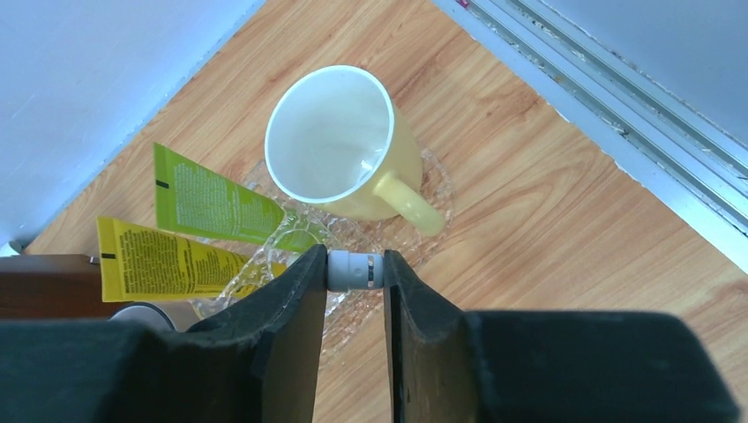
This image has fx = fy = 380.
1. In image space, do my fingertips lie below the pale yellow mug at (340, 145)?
Yes
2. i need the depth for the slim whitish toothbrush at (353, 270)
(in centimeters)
13.5 cm
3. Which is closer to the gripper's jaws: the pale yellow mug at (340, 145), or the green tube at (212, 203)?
The green tube
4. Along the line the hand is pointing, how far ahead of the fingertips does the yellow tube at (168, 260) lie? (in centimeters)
2.8 cm
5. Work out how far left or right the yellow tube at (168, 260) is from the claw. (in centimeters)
Left by 10.5 cm
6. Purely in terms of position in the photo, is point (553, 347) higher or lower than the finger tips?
Lower
